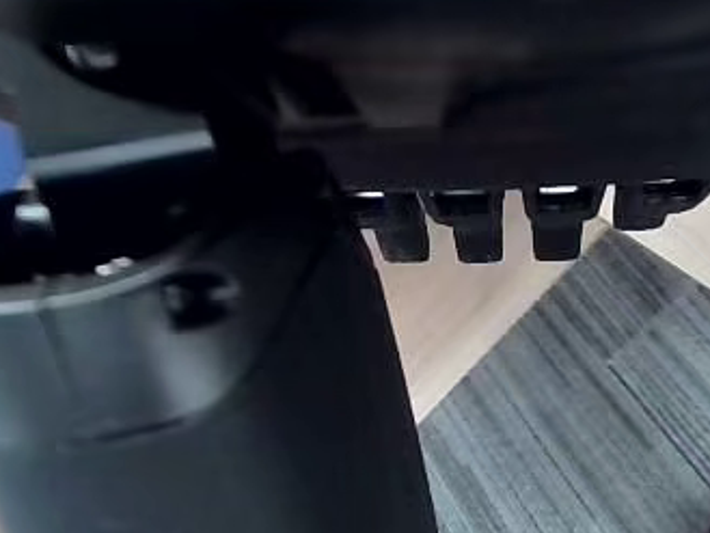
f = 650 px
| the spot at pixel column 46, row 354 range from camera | 48 mm |
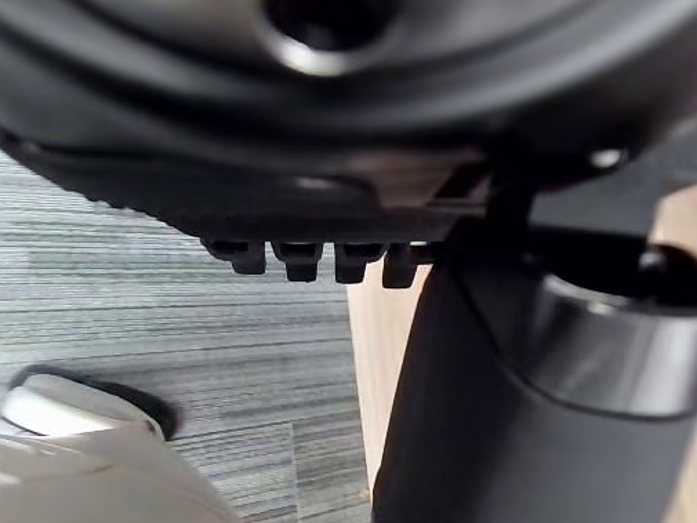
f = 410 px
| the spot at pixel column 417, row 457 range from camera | 61 mm |
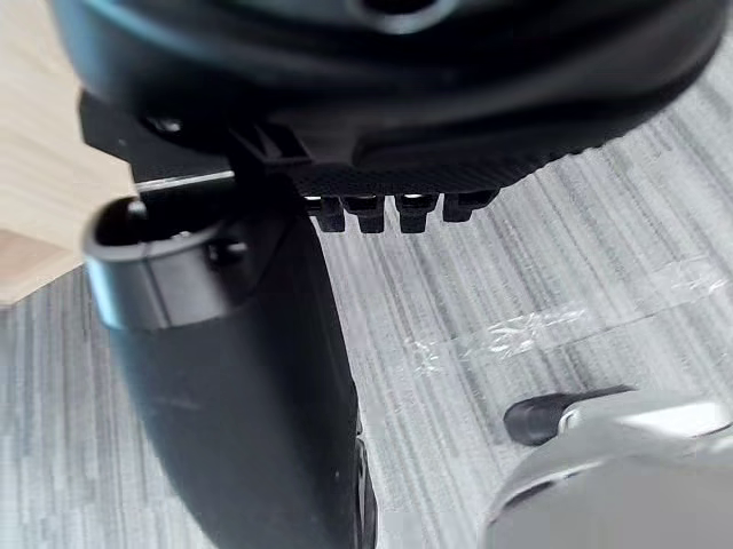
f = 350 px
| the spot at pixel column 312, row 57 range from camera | 43 mm |
